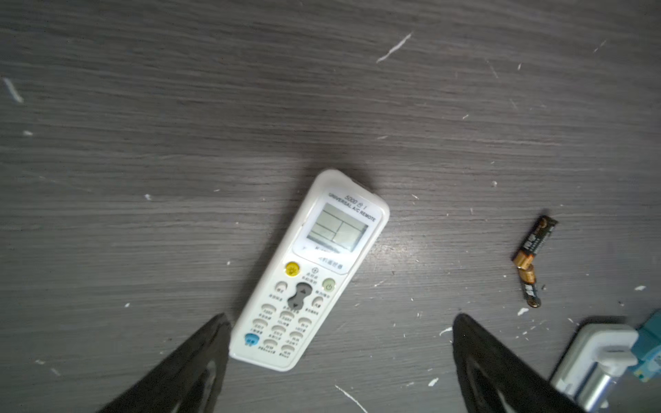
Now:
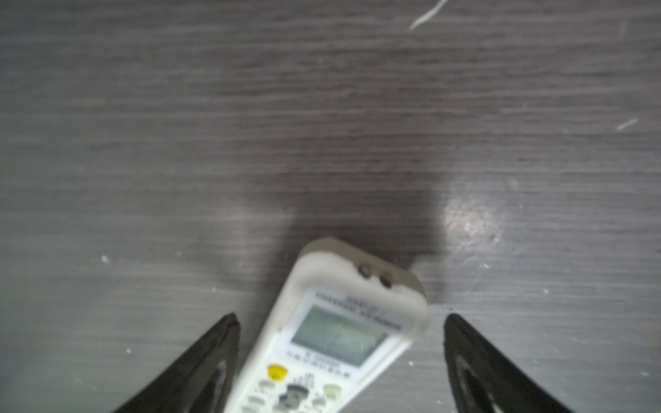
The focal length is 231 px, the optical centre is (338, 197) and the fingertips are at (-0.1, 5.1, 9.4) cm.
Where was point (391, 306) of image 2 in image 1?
[371, 202]
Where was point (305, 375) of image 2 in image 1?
[312, 270]
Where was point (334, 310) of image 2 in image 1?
[338, 207]
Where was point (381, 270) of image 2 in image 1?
[363, 185]
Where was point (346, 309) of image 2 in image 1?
[345, 205]
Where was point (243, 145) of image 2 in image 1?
[284, 111]
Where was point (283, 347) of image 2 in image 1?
[301, 242]
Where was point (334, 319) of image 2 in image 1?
[336, 217]
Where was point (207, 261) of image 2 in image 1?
[237, 196]
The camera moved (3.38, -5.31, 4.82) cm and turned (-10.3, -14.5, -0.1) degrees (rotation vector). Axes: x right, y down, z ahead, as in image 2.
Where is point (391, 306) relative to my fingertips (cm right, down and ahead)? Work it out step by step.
Match in image 1: (371, 202)
Lens distortion: small
With the camera's turn undone = (371, 202) rotated by (10.3, 14.5, 0.1) degrees = (435, 159)
Parallax in y = 159 - 306 = -147 px
Pixels from centre = 159 - 197 = -38 px
Depth = (focal length · move down - pixels from centre · move ahead) / parallax = (231 · (-5.31) - (-38) · 4.82) / (-147) = (-1226.61 - (-183.16)) / (-147) = -1043.45 / (-147) = 7.1 cm
Right of the camera ≈ 1.6 cm
Down from the camera ≈ 3.2 cm
From the fingertips = (right, down, depth) - fingertips = (1.6, 3.2, 7.1) - (-0.1, 5.1, 9.4) = (1.7, -1.9, -2.3) cm
Would the fingertips close on that exact spot? no
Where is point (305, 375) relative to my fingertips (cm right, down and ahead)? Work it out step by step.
Match in image 1: (312, 270)
Lens distortion: small
With the camera's turn undone = (312, 270) rotated by (10.3, 14.5, 0.1) degrees = (371, 226)
Parallax in y = 226 - 375 = -149 px
Pixels from centre = 226 - 197 = 29 px
Depth = (focal length · move down - pixels from centre · move ahead) / parallax = (231 · (-5.31) - 29 · 4.82) / (-149) = (-1226.61 - 139.78) / (-149) = -1366.39 / (-149) = 9.2 cm
Right of the camera ≈ -1.3 cm
Down from the camera ≈ 6.6 cm
From the fingertips = (right, down, depth) - fingertips = (-1.3, 6.6, 9.2) - (-0.1, 5.1, 9.4) = (-1.2, 1.5, -0.2) cm
Would the fingertips close on that exact spot? maybe
